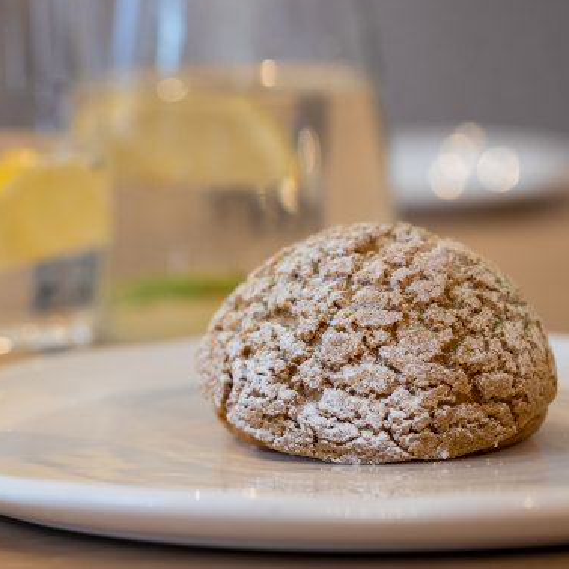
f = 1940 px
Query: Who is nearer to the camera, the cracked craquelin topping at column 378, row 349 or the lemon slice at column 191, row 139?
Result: the cracked craquelin topping
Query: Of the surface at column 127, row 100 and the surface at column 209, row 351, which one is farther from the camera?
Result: the surface at column 127, row 100
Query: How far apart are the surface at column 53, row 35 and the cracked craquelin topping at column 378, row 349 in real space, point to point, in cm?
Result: approx. 17.8 centimeters
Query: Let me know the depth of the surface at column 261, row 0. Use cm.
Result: approx. 60.7 centimeters
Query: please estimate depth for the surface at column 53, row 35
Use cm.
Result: approx. 56.1 centimeters
